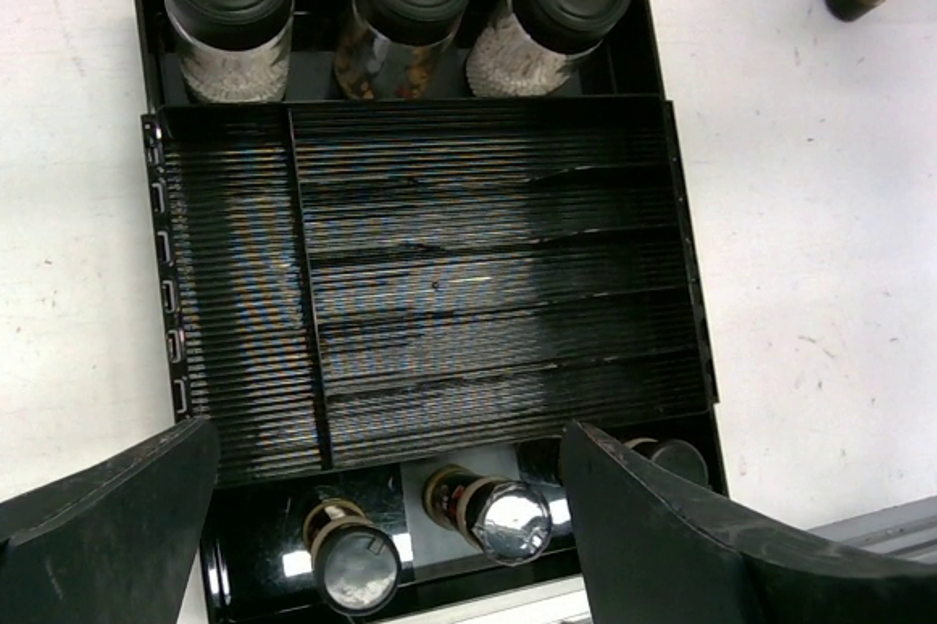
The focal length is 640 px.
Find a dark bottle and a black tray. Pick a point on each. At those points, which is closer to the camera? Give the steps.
Dark bottle: pixel (353, 555), depth ≈ 29.1 cm
Black tray: pixel (444, 273), depth ≈ 41.7 cm
Compare the depths: 29.1 < 41.7
Closer to the camera: dark bottle
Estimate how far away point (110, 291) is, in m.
0.379
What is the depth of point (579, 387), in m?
0.431
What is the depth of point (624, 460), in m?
0.114
